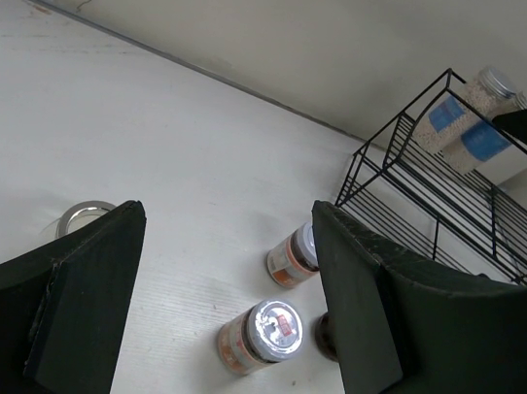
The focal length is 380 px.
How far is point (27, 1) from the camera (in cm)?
61.7
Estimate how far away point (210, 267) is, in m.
0.493
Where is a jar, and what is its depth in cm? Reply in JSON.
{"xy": [263, 338], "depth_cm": 36.9}
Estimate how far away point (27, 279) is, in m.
0.073
